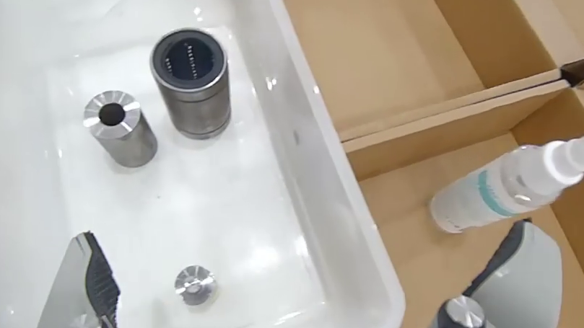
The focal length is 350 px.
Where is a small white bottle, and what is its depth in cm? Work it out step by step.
Pixel: (523, 180)
Edges: (509, 153), (536, 208)
Size in the image = sqrt((536 - 509)^2 + (208 - 153)^2) = 61 px
Real size ≈ 3.6 cm
Distance from the camera = focal length * real size / size in the image = 350 * 3.6 / 61 = 20.7 cm
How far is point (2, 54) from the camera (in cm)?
24.4
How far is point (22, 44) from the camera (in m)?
0.262
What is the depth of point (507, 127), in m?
0.299
